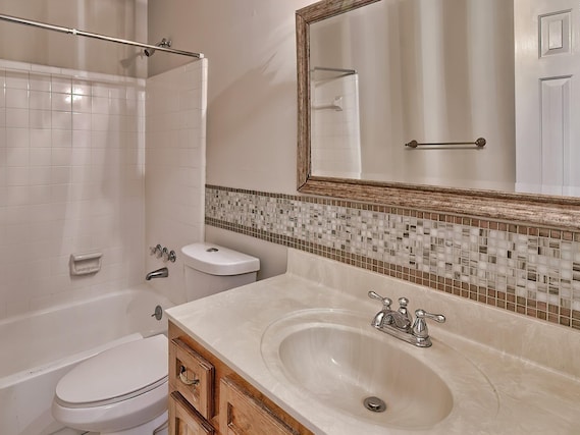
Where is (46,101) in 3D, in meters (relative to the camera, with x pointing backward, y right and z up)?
(-2.10, -1.37, 0.65)

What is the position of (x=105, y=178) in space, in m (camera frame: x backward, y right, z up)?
(-2.37, -1.17, 0.24)

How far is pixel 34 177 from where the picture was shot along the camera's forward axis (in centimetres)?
210

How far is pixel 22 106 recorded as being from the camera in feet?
6.63

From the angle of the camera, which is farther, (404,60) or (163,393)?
(163,393)

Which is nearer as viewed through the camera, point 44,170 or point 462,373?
point 462,373

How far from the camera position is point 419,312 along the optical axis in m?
0.94

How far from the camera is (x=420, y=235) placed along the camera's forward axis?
1.07 metres

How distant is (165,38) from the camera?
2.27 m

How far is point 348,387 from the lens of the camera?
99 cm

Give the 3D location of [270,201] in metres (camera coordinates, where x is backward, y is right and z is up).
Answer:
(-1.56, -0.08, 0.07)

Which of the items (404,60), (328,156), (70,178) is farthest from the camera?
(70,178)

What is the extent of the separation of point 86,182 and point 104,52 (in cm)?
81

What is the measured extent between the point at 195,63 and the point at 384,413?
5.81 ft

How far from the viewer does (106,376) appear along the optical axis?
149 cm

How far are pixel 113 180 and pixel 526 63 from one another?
228cm

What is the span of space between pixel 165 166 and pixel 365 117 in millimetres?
1447

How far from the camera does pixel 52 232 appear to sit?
220cm

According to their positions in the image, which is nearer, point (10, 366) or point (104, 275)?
point (10, 366)

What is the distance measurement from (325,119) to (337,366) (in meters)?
0.79

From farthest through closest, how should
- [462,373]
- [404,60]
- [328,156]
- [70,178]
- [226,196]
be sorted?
1. [70,178]
2. [226,196]
3. [328,156]
4. [404,60]
5. [462,373]

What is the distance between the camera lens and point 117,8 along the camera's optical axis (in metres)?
2.36

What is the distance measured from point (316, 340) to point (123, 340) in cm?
126
